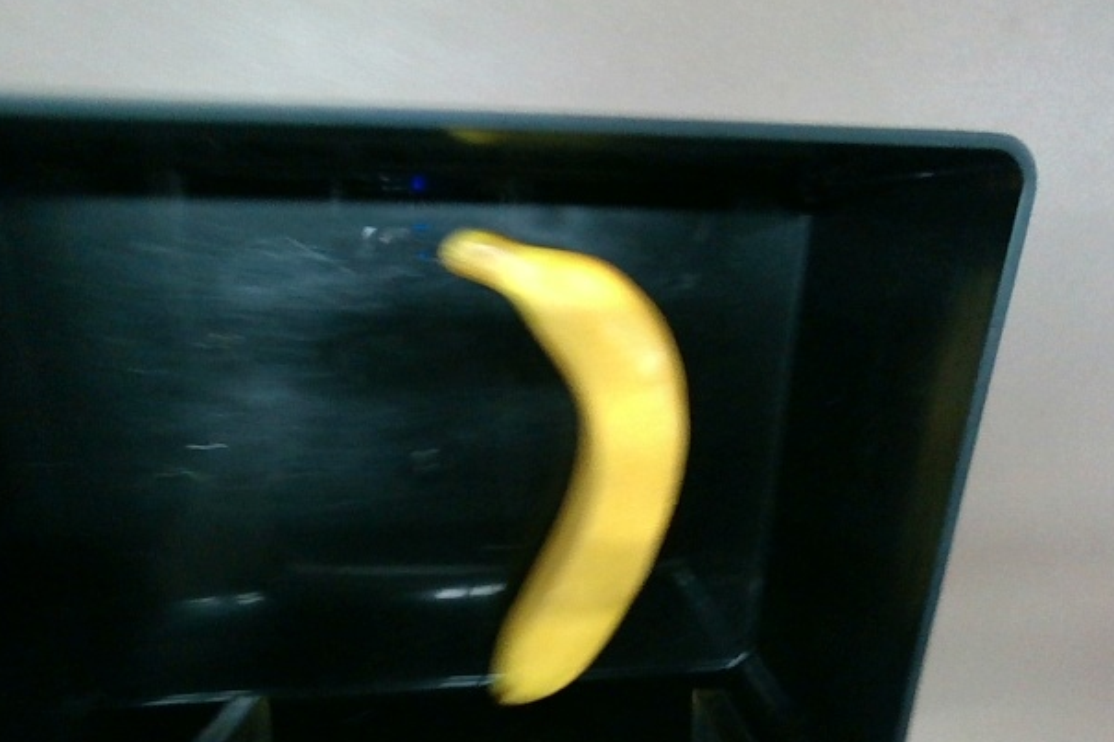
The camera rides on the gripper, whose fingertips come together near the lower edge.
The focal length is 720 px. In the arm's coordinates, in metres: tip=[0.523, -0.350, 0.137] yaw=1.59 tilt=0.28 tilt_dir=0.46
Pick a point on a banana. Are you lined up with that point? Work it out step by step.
Banana: at (608, 339)
Where the gripper would land: (463, 479)
Offset right in the image ≈ 0.052 m
Offset up in the image ≈ 0.063 m
Image right, in the arm's axes = (cos(yaw), sin(yaw)) = (cos(1.59), sin(1.59)) = (-0.019, 1.000)
Image up, in the arm's axes = (-sin(yaw), cos(yaw)) = (-1.000, -0.019)
Move = offset right · image right + offset up · image up = 0.052 · (-0.019, 1.000) + 0.063 · (-1.000, -0.019) = (-0.064, 0.051) m
Target = tip + move = (0.523, -0.350) + (-0.064, 0.051) = (0.459, -0.299) m
Length of the move = √((-0.064)² + 0.051²) = 0.082 m
Lined up (within 0.02 m)? 0.082 ≥ 0.02, so no
